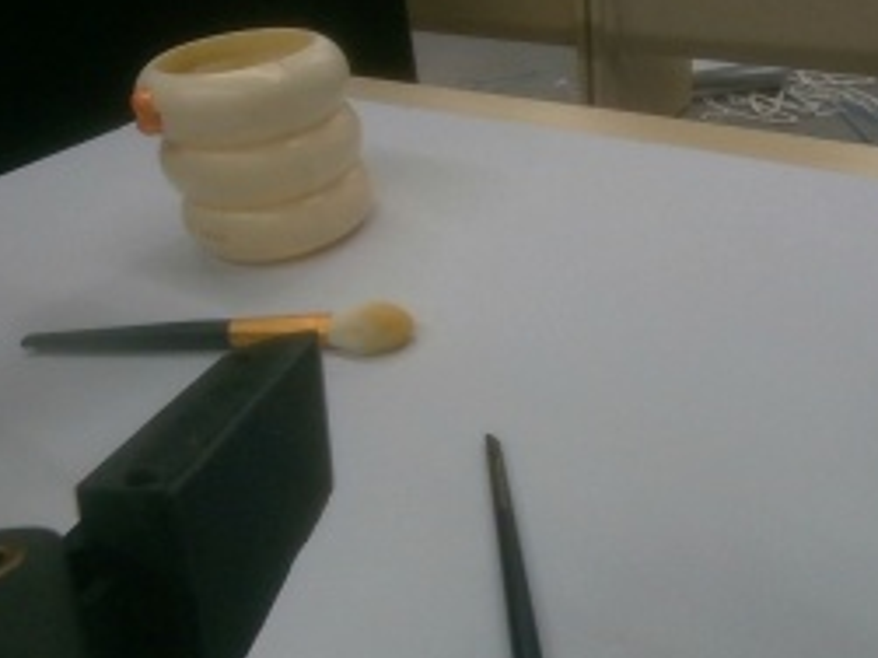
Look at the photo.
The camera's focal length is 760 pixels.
Prompt: Would the cream ridged holder at pixel [239, 92] be on the right or left hand side of a person looking over the camera's shoulder?
Response: left

Prompt: Is the cream ridged holder at pixel [239, 92] more or less of a hazard to an arm working on the left side of the view than to one on the right?
Response: more

